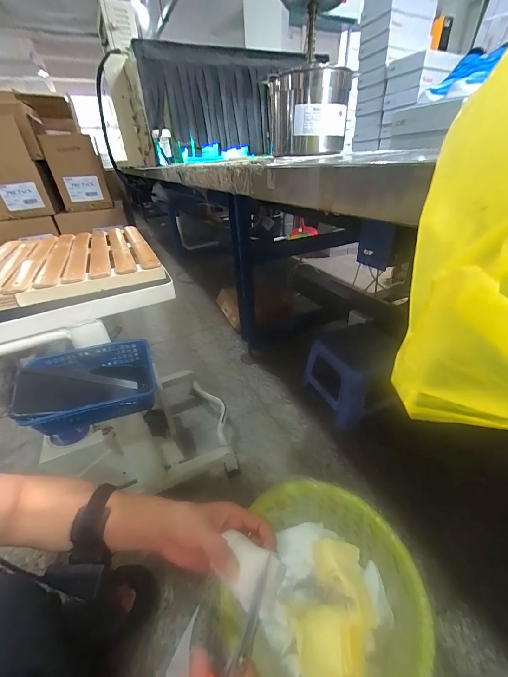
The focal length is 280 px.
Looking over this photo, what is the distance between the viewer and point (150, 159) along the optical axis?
4.939 feet

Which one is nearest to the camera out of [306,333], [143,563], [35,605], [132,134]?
[35,605]

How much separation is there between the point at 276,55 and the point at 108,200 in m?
1.434

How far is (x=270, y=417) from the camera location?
92.9cm

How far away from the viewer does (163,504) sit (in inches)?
12.60

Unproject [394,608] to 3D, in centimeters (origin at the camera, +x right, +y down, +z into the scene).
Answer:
(19.5, 37.8, 37.4)

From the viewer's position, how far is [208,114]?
1371 millimetres

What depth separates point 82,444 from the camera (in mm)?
547

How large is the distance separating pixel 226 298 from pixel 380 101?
1.304 metres

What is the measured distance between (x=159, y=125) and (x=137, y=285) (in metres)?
1.282

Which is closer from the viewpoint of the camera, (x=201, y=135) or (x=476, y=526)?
(x=476, y=526)

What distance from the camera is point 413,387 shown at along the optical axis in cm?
6.8

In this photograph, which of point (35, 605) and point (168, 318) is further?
point (168, 318)

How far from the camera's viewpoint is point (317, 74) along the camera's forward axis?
0.479m

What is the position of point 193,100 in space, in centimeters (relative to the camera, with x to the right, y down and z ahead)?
(-28.6, -113.3, 134.5)

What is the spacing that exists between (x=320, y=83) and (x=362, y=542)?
796 millimetres

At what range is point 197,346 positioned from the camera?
4.382 ft

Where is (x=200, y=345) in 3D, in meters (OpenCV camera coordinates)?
(-0.256, 0.040, 1.339)

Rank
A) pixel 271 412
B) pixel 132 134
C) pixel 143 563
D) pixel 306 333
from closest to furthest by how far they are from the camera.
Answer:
pixel 143 563 → pixel 271 412 → pixel 306 333 → pixel 132 134

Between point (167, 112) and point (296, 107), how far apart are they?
1.170 m

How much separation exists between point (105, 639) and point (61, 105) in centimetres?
288.8

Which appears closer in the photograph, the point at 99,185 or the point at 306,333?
the point at 306,333

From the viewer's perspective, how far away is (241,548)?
0.898ft
